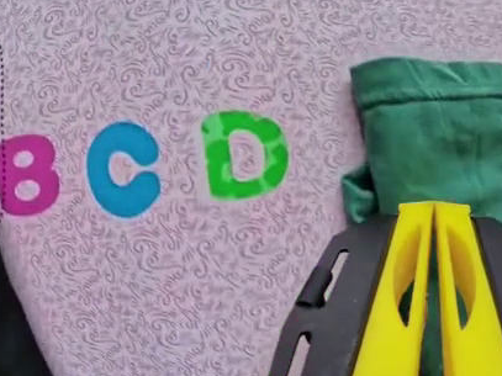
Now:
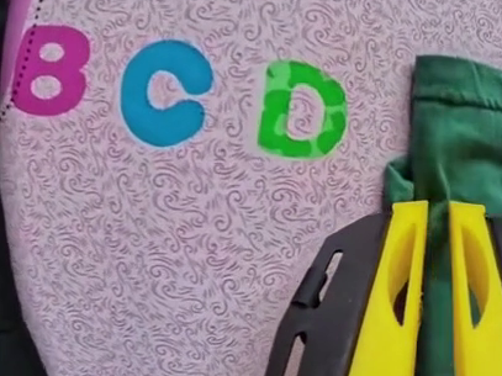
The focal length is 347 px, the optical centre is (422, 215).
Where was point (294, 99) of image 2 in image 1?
[232, 145]
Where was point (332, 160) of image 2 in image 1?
[284, 191]
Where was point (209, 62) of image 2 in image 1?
[151, 134]
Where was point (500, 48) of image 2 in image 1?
[428, 37]
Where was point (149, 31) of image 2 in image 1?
[97, 119]
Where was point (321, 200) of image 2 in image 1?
[284, 229]
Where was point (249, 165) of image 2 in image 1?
[209, 215]
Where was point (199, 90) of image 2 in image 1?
[149, 161]
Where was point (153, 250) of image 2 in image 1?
[150, 308]
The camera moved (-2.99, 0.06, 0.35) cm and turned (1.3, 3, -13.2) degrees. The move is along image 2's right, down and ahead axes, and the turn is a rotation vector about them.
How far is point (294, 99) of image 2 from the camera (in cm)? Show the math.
In image 1: (232, 145)
Lens distortion: too large to triangulate
Estimated depth ~ 13.4 cm
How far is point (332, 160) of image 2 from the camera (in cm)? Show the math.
In image 1: (284, 191)
Lens distortion: too large to triangulate
Estimated depth ~ 15.1 cm
